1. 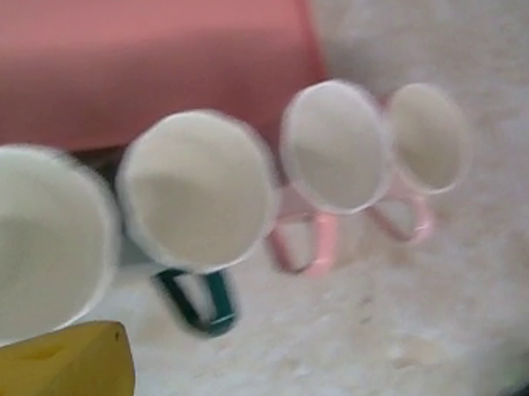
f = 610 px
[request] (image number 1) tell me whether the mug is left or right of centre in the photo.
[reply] Left.
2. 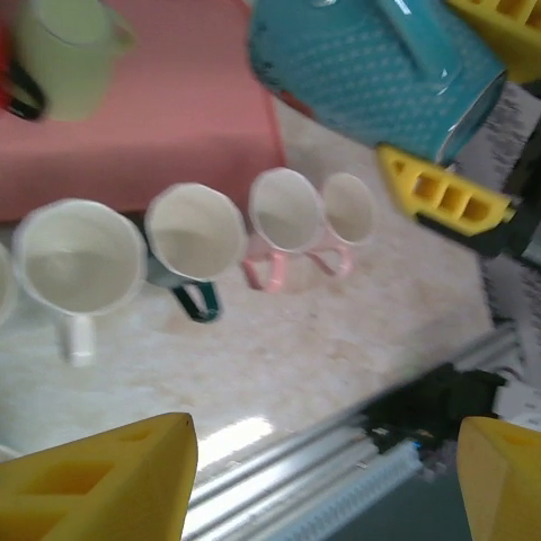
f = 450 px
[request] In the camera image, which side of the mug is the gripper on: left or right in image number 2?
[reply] Left.
